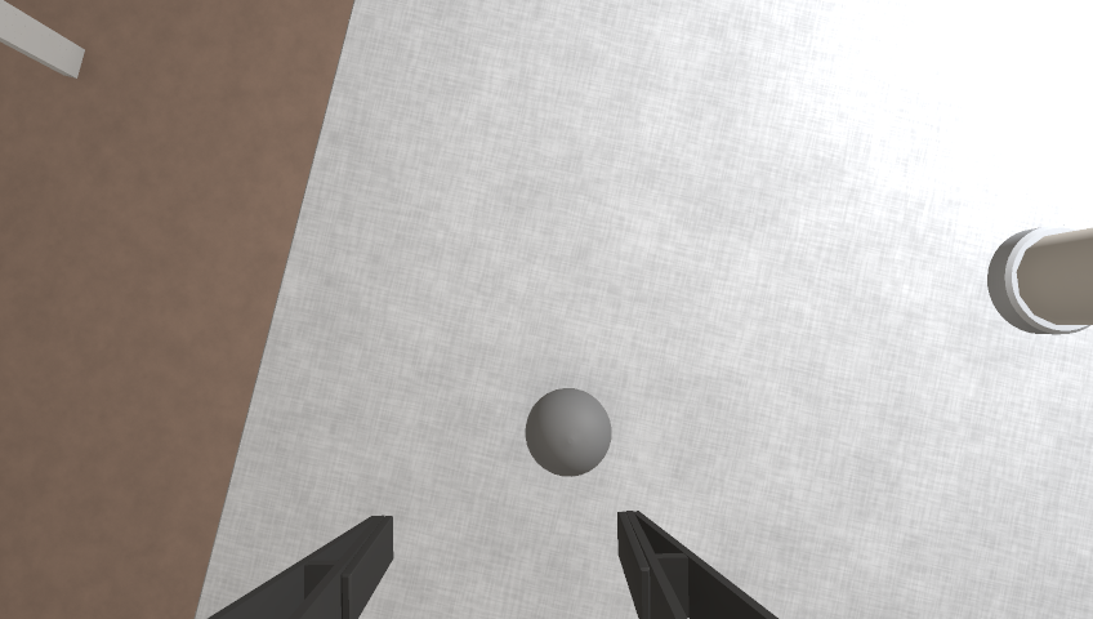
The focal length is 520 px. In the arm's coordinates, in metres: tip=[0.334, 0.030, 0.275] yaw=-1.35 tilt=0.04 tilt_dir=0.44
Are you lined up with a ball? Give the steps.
Ball: at (569, 432)
Going straight down, the gripper lands at: (531, 394)
Offset right in the picture ≈ 0.027 m
Offset up in the picture ≈ -0.019 m
Picture right, in the arm's axes = (cos(yaw), sin(yaw)) = (cos(-1.35), sin(-1.35)) = (0.219, -0.976)
Picture up, in the arm's axes = (-sin(yaw), cos(yaw)) = (0.976, 0.219)
Move = offset right × picture right + offset up × picture up = 0.027 × (0.219, -0.976) + (-0.019) × (0.976, 0.219) = (-0.013, -0.031) m
New position = tip + move = (0.334, 0.030) + (-0.013, -0.031) = (0.321, -0.001) m
Distance to move = √((-0.013)² + (-0.031)²) = 0.034 m
Lined up (within 0.02 m)? 0.034 ≥ 0.02, so no
